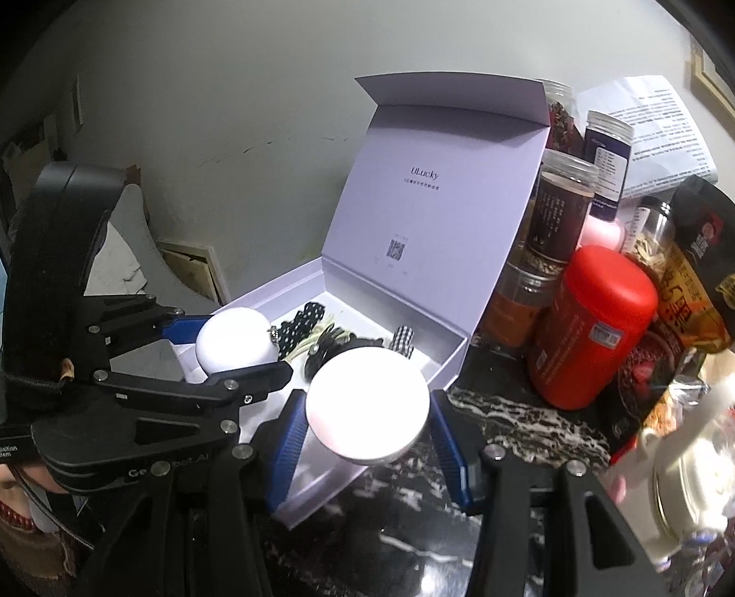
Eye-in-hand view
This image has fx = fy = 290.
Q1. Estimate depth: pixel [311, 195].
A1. 20.8 inches

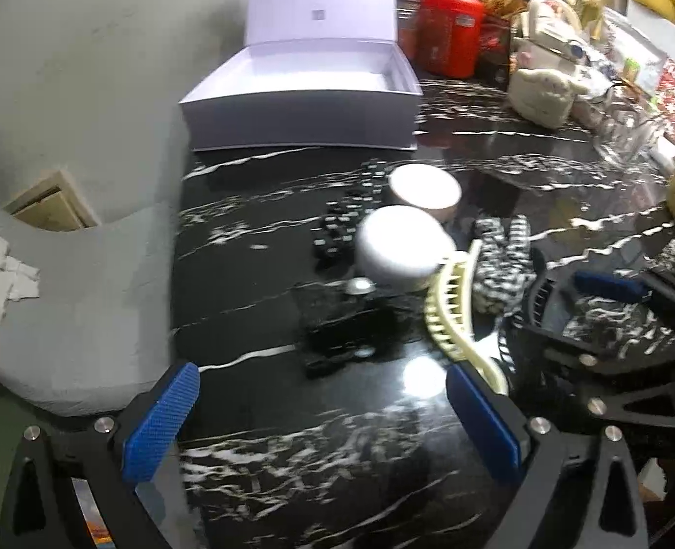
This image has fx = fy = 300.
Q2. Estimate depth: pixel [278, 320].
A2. 6.6 inches

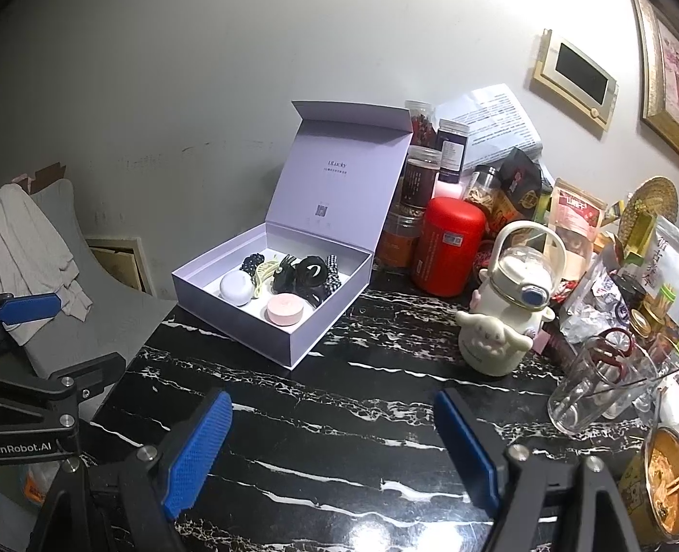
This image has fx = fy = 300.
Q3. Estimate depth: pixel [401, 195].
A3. 19.6 inches

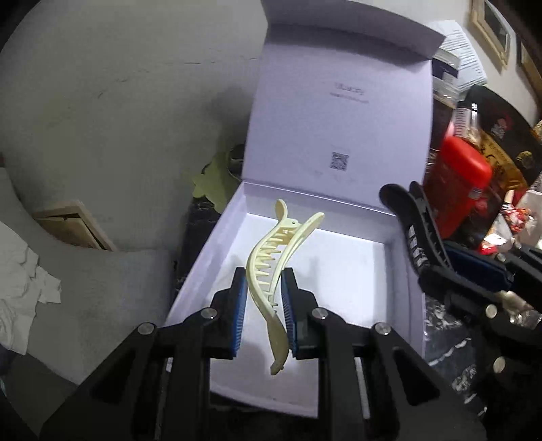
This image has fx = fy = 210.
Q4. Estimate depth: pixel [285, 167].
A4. 9.4 inches

